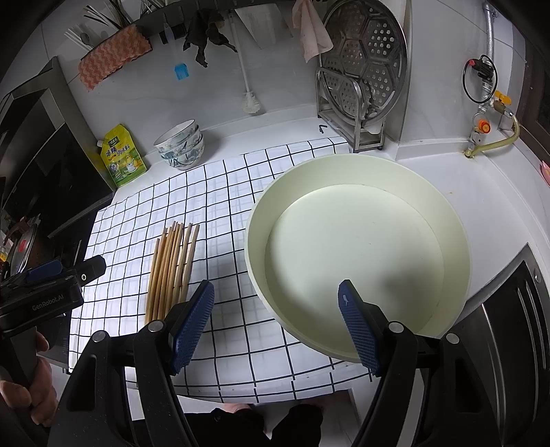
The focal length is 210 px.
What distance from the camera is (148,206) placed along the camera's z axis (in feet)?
1.405

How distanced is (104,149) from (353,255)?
27.72 inches

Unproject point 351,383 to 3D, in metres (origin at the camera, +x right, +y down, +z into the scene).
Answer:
(0.091, 0.179, 0.196)

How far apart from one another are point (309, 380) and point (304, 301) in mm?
100

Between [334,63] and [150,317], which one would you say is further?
[334,63]

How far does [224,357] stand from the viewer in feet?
0.770

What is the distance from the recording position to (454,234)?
0.707 ft

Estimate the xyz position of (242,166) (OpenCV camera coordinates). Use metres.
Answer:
(-0.071, -0.146, 0.434)

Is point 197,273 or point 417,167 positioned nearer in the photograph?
point 197,273

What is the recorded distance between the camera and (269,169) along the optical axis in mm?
428

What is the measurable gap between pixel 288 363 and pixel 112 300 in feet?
1.126

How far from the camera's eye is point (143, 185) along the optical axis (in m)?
0.500

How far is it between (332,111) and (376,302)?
52.3cm

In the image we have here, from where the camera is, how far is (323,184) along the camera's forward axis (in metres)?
0.338

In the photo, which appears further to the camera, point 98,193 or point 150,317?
point 98,193

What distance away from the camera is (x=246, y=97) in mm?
472

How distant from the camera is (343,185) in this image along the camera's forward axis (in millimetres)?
340

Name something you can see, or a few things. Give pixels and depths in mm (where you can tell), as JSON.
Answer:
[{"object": "chopsticks", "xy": [171, 268], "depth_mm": 322}, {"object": "cream round basin", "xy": [457, 240], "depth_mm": 208}, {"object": "perforated steamer tray", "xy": [366, 58]}]
